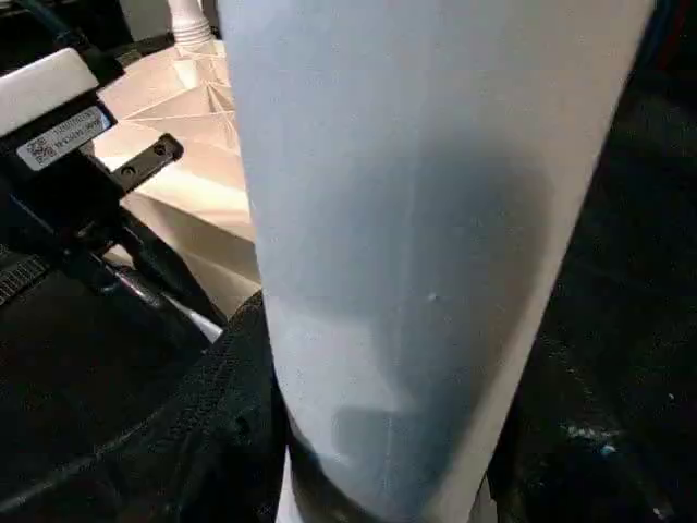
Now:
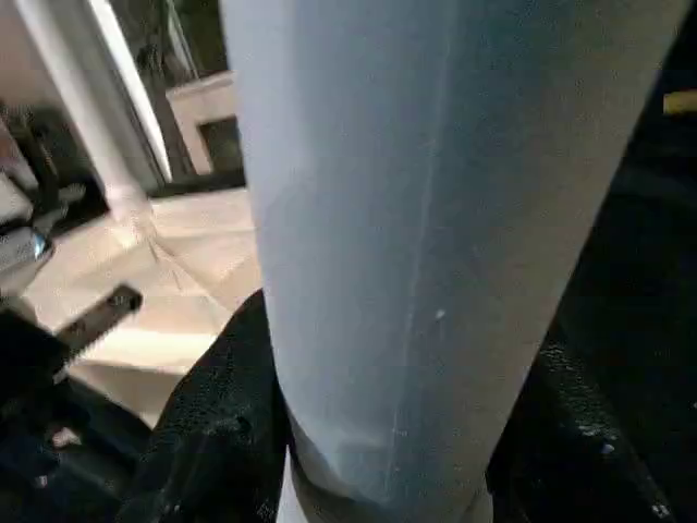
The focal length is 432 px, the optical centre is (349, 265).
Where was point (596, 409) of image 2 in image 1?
on the gripper
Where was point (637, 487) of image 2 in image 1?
on the gripper
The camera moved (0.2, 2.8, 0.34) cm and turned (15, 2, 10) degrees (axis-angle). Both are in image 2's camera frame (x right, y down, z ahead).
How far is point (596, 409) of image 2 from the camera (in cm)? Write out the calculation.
In image 1: it moves with the camera, so can't triangulate
Depth by eye ≈ 6.5 cm
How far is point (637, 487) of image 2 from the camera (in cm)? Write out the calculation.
In image 1: it moves with the camera, so can't triangulate
Depth by eye ≈ 5.5 cm
